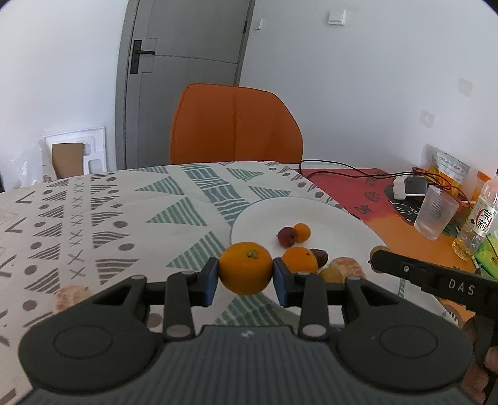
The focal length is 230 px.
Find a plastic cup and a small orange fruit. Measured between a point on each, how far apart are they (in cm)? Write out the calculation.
Plastic cup: at (438, 208), depth ≈ 35.9 cm
Small orange fruit: at (246, 264), depth ≈ 13.0 cm
Gap across the image ≈ 39.8 cm
Depth gap = 35.9 - 13.0 = 22.9 cm
Total distance = √(gap across the image² + depth gap²) = √(39.8² + 22.9²) = 45.9 cm
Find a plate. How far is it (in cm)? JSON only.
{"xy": [338, 232], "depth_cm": 30.7}
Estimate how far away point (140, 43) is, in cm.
106.5
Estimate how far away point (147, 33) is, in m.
1.05
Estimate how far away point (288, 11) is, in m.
0.98
